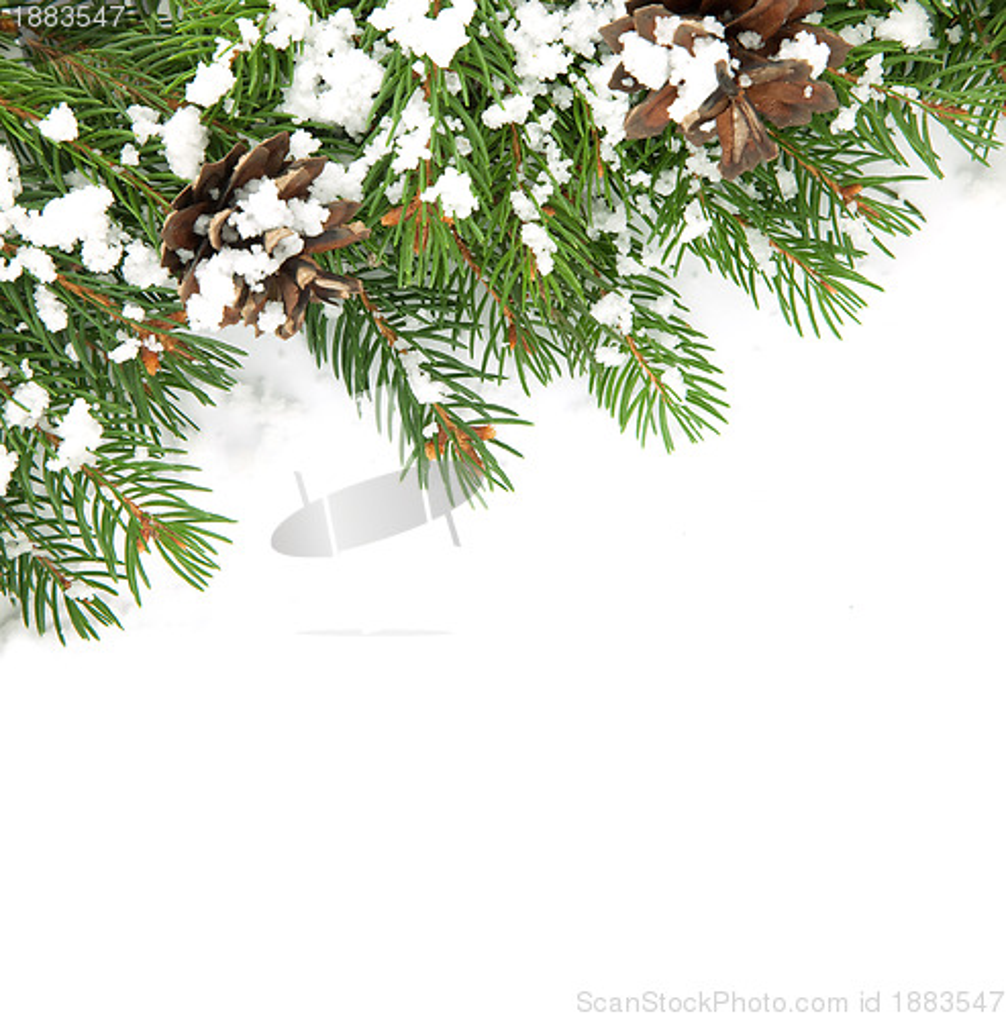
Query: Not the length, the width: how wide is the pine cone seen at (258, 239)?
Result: 2.0 inches
